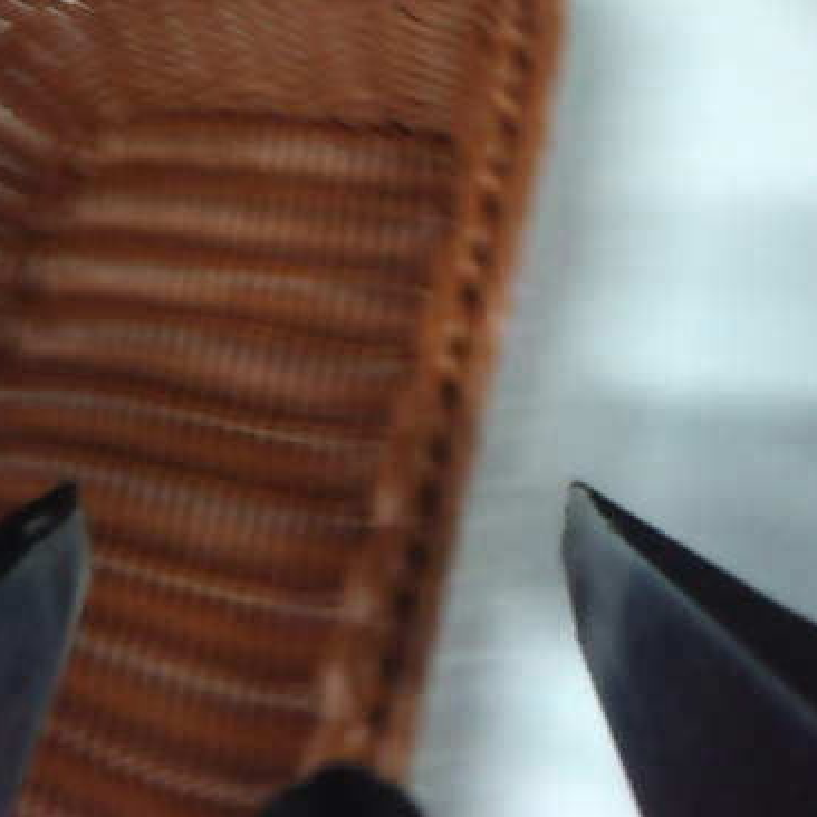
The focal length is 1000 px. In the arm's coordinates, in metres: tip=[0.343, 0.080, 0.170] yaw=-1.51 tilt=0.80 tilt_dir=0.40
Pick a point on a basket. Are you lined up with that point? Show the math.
Basket: pixel (222, 298)
Going straight down, the gripper lands at: (511, 637)
Gap right in the image ≈ -0.080 m
Gap up in the image ≈ 0.097 m
Image right, in the arm's axes = (cos(yaw), sin(yaw)) = (cos(-1.51), sin(-1.51)) = (0.061, -0.998)
Image up, in the arm's axes = (-sin(yaw), cos(yaw)) = (0.998, 0.061)
Move = gap right · image right + gap up · image up = -0.080 · (0.061, -0.998) + 0.097 · (0.998, 0.061) = (0.092, 0.086) m
Target = tip + move = (0.343, 0.080) + (0.092, 0.086) = (0.435, 0.166) m
Distance to move = √(0.092² + 0.086²) = 0.126 m
Lined up (within 0.02 m)? 0.126 ≥ 0.02, so no
